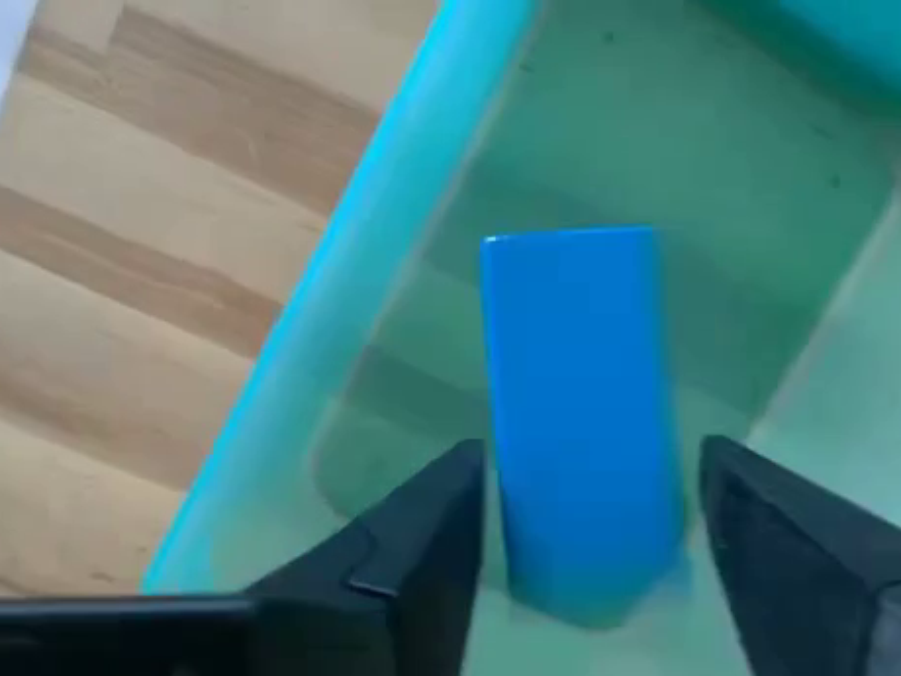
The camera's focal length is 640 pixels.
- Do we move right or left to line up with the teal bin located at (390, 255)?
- Left
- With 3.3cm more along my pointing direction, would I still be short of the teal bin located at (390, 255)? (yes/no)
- Yes
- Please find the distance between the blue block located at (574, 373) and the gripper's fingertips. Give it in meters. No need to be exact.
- Approx. 0.02m
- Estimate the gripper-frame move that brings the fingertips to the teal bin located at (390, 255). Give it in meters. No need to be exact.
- Left: 0.05m, up: 0.02m, forward: 0.07m
